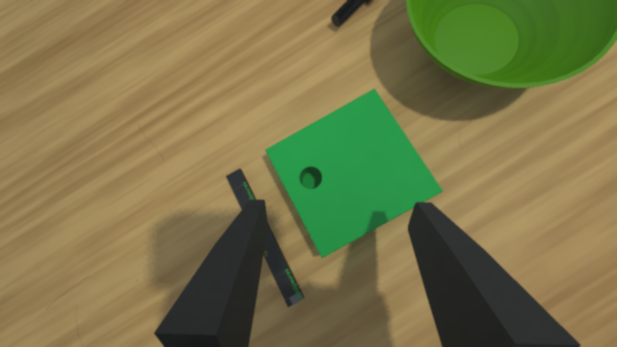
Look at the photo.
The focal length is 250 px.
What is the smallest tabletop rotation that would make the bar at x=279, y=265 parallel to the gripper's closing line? Roughly 61°.
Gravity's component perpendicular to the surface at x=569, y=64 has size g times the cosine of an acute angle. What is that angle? Roughly 59°.
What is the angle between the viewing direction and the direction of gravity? Roughly 12°.
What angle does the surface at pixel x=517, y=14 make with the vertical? Roughly 43°.
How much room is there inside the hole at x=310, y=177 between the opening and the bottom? Roughly 1.3 cm.
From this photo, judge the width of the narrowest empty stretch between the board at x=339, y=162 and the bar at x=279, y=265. Roughly 2.0 cm.
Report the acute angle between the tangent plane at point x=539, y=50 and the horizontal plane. Roughly 48°.
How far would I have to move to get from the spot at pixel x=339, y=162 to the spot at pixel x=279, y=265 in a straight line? Roughly 6.5 cm.
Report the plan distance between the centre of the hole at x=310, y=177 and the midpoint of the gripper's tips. Roughly 2.4 cm.
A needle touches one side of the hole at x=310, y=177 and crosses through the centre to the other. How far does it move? Roughly 1.2 cm.
